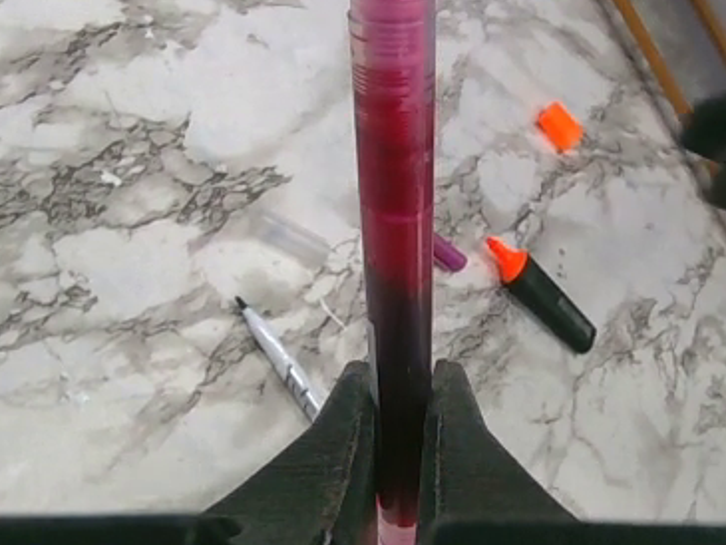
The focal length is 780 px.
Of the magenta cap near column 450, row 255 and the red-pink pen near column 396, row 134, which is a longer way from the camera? magenta cap
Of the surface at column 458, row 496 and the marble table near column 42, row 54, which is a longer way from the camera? marble table near column 42, row 54
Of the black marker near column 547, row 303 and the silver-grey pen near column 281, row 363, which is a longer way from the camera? black marker
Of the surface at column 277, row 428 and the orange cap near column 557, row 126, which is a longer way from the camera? orange cap near column 557, row 126
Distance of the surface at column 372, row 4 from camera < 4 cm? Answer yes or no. no
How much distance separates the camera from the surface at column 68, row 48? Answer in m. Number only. 0.367
